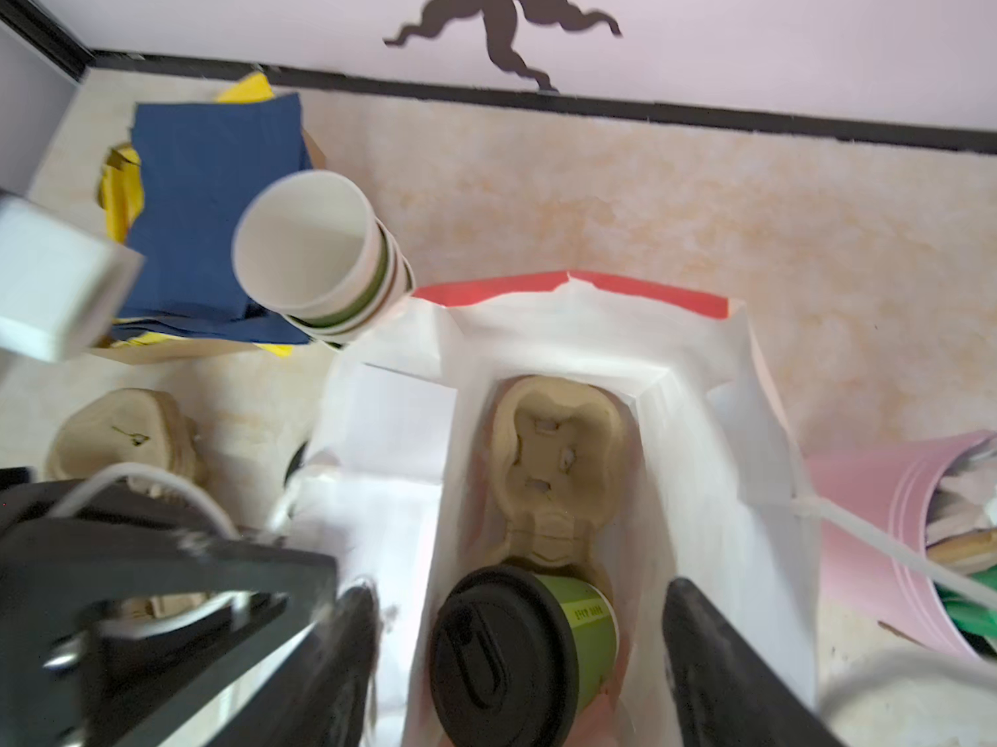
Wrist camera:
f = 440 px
- Along the line the hand is pointing, how far ahead of the fingertips does the bag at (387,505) lie? No need to be exact.
- 6 centimeters from the fingertips.
- Where does the bag sit, left or right, with respect to the gripper?
- Left for the bag.
- What is the fingertip distance to the round black plastic sip lid? No need to be exact.
- 15 centimeters.
